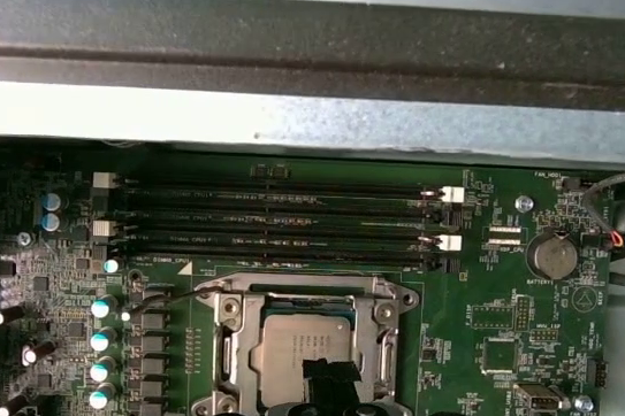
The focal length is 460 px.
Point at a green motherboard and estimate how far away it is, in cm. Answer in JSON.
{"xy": [486, 320], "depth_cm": 21.3}
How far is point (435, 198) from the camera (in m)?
0.201
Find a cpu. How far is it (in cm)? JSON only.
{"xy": [304, 343], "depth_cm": 20.2}
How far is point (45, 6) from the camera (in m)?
0.056
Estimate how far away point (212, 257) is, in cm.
20.7
